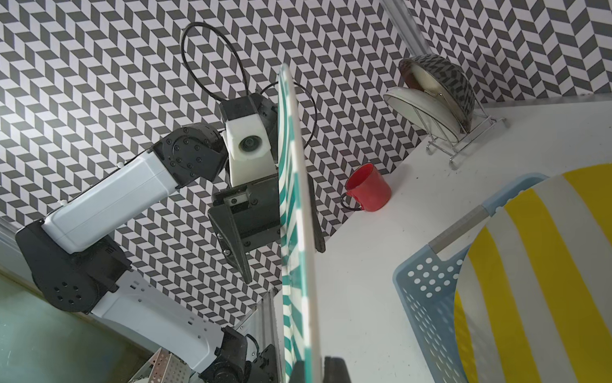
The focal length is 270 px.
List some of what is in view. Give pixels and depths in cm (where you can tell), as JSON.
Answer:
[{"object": "yellow-and-white striped plate", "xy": [565, 296]}, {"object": "wire rack", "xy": [480, 128]}, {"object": "light-blue perforated plastic basket", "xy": [427, 280], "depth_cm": 38.0}]

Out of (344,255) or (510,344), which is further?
(344,255)

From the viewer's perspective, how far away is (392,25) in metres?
0.70

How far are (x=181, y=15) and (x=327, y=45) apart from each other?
13.00 inches

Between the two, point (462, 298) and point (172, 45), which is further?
point (172, 45)

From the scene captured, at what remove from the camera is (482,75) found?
628mm

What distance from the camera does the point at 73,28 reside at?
547 millimetres

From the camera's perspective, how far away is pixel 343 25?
675 millimetres

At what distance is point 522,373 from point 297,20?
69.6 cm

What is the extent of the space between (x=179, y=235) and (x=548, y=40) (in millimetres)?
833

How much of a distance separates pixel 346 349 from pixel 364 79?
58.5 cm

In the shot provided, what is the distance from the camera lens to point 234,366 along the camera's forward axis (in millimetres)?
453

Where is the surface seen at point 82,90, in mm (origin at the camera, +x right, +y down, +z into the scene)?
(-485, -203, 577)

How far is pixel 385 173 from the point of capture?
78.4 cm

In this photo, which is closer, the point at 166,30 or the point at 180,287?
the point at 166,30

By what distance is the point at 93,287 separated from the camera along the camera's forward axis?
360 mm

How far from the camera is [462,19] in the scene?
0.58m

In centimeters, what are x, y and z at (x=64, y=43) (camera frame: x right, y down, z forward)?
(-49.6, -28.2, 55.0)
